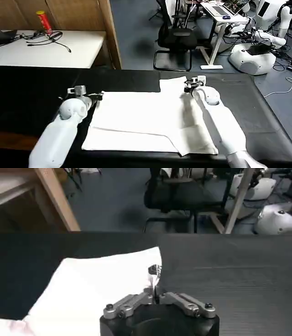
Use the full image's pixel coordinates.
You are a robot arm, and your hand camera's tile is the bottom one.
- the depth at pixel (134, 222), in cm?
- It's roughly 199.7 centimetres from the lens.
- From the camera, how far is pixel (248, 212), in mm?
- Around 1850 millimetres.
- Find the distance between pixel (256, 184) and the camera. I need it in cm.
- Around 134.7 centimetres.
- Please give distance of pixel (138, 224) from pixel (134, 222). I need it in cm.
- ~7.9 centimetres
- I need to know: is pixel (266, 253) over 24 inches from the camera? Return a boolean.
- false
